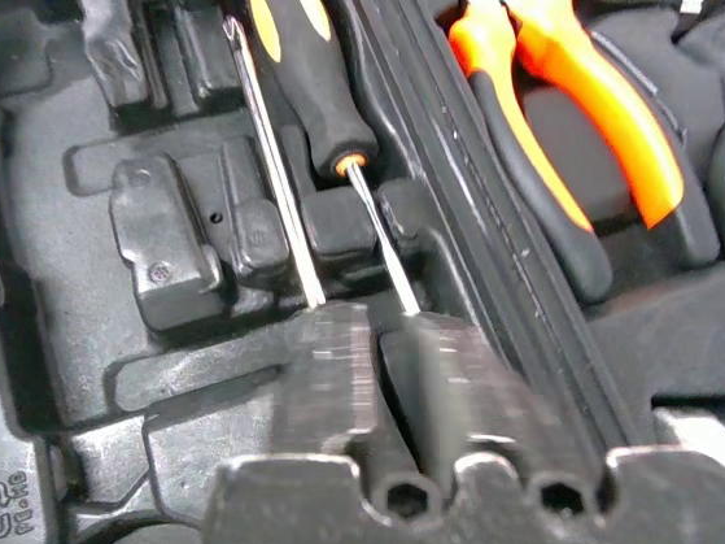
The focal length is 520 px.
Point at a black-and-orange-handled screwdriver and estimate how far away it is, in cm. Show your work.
Location: (295, 29)
Opposite edges: (314, 164), (375, 139)
Size in pixels = sqrt((375 - 314)^2 + (164 - 139)^2) = 66 px
True size ≈ 1.9 cm
Distance from the camera = focal length * true size / size in pixels = 520 * 1.9 / 66 = 15.0 cm
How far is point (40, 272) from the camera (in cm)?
14.5
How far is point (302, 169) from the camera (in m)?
0.147
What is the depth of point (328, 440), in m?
0.067
